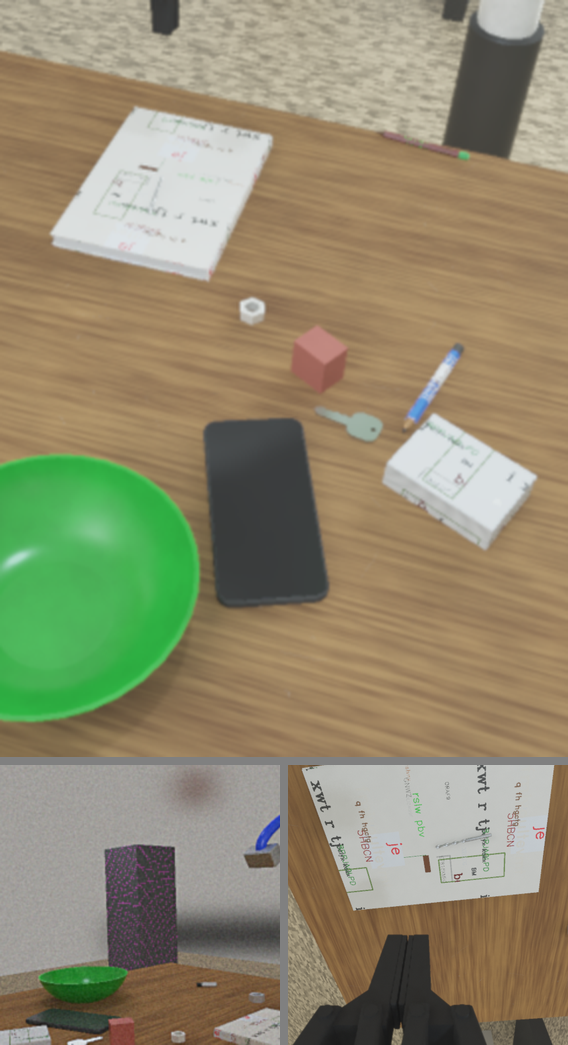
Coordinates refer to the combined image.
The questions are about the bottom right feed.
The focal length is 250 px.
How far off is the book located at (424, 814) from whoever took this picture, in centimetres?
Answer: 23.0 cm
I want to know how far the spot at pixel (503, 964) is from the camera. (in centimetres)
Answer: 35.3 cm
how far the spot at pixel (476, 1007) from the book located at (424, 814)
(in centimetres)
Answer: 32.3 cm
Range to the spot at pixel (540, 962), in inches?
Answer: 13.7 in
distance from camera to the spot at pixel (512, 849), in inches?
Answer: 9.7 in
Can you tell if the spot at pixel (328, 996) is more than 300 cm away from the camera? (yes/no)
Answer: no
